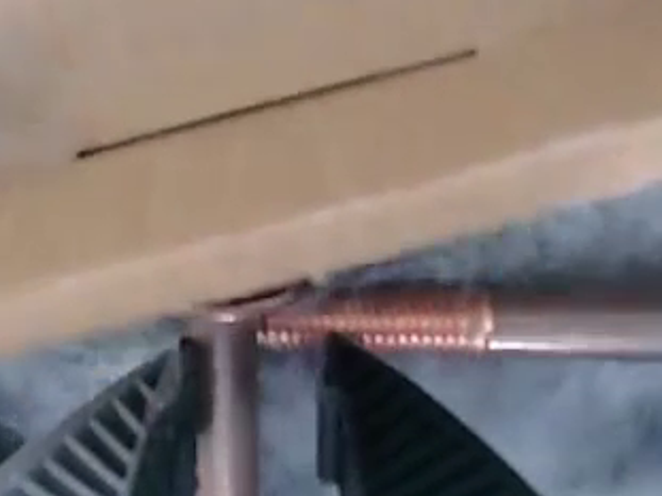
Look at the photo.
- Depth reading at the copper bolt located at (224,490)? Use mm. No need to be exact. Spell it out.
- One hundred twenty-nine millimetres.
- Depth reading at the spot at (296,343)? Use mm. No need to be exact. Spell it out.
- One hundred twenty-eight millimetres.
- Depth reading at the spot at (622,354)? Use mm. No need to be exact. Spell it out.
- One hundred twenty-seven millimetres.
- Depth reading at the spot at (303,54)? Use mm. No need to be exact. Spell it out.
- One hundred fifteen millimetres.
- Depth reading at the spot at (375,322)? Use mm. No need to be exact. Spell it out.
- One hundred twenty-six millimetres.
